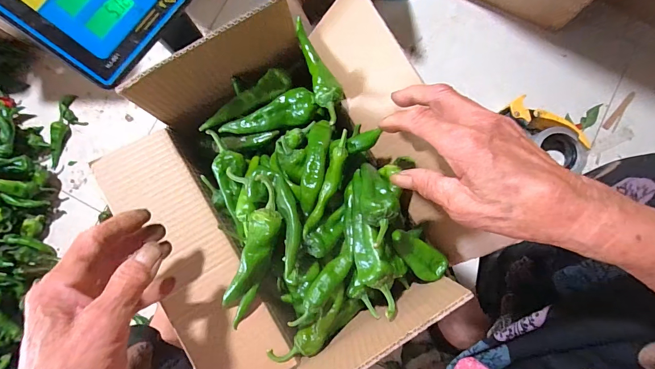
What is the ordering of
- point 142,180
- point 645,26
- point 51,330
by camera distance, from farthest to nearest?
point 645,26 → point 142,180 → point 51,330

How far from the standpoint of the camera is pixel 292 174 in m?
0.345

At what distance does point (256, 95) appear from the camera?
0.364 metres

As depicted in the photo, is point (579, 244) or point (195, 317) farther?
point (195, 317)

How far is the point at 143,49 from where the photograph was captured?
1.323 ft

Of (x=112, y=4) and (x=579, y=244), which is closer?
(x=579, y=244)

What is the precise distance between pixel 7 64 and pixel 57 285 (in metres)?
0.727

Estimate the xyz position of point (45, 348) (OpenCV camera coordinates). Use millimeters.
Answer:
(-163, 94, 197)

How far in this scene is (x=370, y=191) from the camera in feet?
0.984

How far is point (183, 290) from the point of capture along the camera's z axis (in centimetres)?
34.3

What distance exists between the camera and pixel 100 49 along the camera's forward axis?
38.0 centimetres

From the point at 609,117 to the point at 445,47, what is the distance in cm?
36.3

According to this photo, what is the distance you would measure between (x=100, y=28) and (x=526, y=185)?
443mm

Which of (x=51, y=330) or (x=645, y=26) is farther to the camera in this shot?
(x=645, y=26)

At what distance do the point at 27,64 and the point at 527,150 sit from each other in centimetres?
91.4

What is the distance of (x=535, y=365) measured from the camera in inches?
13.88

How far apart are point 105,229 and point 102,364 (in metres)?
0.095

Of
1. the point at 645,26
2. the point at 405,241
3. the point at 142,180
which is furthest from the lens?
the point at 645,26

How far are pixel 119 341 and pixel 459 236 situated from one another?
28.7 centimetres

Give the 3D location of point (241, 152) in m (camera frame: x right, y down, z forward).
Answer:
(-0.093, -0.034, 0.370)

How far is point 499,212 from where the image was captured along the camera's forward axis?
0.215 metres

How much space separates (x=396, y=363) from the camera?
633mm

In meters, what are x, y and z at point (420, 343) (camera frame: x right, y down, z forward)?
(0.172, 0.294, 0.632)
